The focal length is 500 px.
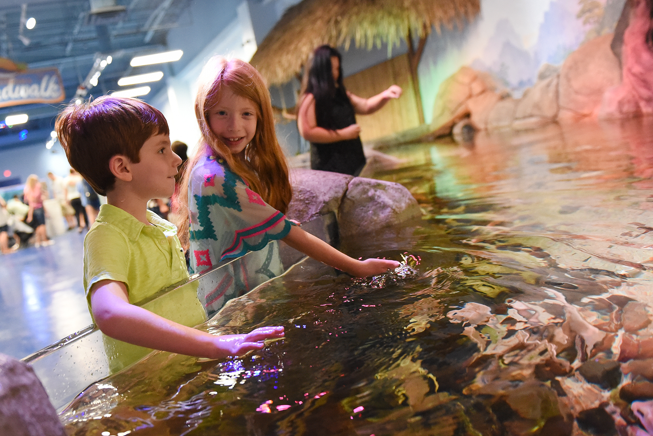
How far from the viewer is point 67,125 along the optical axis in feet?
3.91

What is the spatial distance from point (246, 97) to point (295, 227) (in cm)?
46

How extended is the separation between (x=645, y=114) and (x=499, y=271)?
563 cm

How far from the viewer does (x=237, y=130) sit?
1.65 meters

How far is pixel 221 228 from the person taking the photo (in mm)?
1635

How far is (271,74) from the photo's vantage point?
9.67 meters

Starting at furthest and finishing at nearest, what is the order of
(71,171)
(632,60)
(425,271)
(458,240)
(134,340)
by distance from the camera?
(71,171), (632,60), (458,240), (425,271), (134,340)

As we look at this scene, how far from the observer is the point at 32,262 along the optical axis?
7309mm

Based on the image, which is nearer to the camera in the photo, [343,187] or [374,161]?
[343,187]

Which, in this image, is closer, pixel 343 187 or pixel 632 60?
pixel 343 187

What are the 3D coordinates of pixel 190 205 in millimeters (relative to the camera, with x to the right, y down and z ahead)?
(-481, -44, 1719)

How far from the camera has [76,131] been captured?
3.86 ft

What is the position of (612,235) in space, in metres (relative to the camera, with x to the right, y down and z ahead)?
(0.93, 0.06, 1.71)

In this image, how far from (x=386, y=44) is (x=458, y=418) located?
9041mm

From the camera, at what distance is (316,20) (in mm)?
8857

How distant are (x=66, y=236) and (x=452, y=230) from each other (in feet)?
38.6

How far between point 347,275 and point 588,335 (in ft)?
2.40

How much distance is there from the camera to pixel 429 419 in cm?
75

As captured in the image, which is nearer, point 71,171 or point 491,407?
point 491,407

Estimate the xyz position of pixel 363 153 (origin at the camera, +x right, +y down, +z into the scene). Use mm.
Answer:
(272, -491, 3855)

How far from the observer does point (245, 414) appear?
803mm

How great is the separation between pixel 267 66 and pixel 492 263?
28.9ft

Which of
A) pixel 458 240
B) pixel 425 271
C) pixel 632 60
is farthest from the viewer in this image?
pixel 632 60
